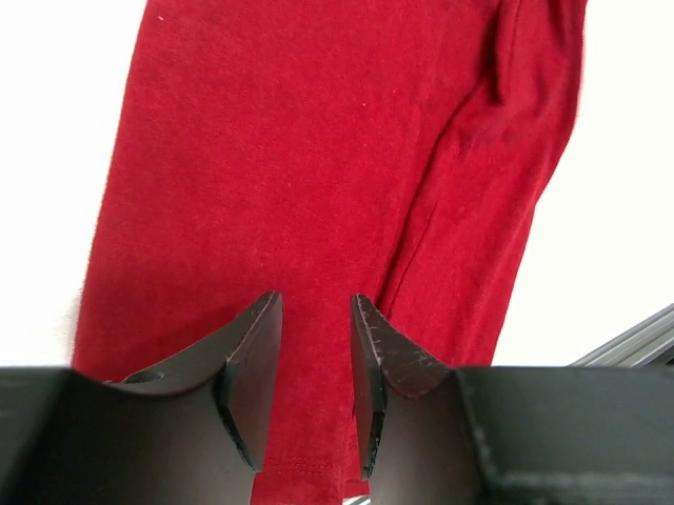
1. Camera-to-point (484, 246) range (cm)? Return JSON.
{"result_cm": 24.8}
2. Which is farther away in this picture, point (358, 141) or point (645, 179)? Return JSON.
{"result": "point (645, 179)"}
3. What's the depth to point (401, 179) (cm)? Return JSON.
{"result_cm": 20.9}
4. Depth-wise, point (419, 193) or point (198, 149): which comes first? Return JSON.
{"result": "point (198, 149)"}
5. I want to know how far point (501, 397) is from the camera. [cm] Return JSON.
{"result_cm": 3.2}
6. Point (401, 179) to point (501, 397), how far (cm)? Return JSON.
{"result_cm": 18.6}
